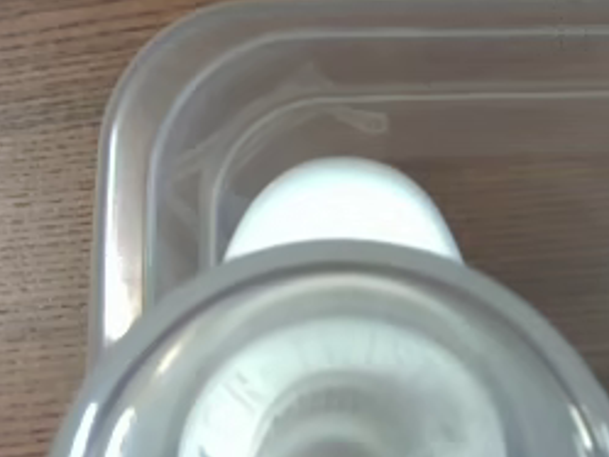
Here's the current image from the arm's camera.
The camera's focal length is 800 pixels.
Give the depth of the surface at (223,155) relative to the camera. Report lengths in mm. 195 mm.
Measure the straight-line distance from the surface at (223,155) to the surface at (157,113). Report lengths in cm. 2 cm.
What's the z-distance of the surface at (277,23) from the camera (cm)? 19 cm.
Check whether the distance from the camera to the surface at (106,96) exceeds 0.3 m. Nope.
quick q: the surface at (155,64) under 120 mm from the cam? Nope.
